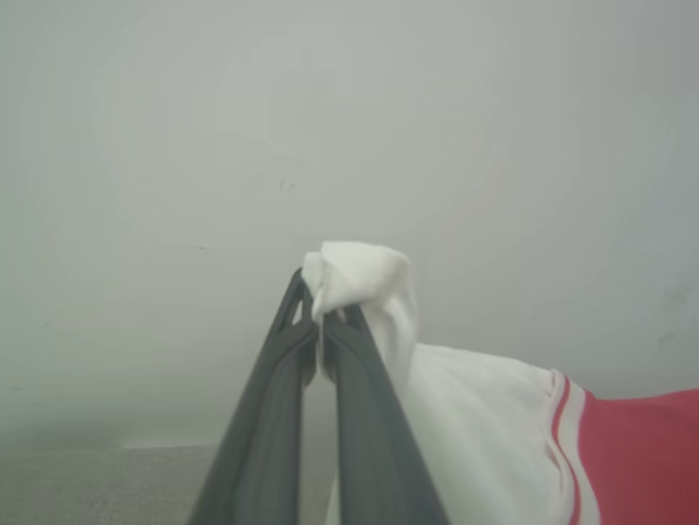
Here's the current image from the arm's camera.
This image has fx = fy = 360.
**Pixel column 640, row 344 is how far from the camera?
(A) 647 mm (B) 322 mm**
A

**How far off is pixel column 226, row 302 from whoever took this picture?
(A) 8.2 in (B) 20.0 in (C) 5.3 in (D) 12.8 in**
B

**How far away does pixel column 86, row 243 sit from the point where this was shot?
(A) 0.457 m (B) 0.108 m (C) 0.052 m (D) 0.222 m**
A

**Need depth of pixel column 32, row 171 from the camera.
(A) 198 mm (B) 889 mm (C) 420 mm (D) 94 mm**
C

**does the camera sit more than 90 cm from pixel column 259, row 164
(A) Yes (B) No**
B

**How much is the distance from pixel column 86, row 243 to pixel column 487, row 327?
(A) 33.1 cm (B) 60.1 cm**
B

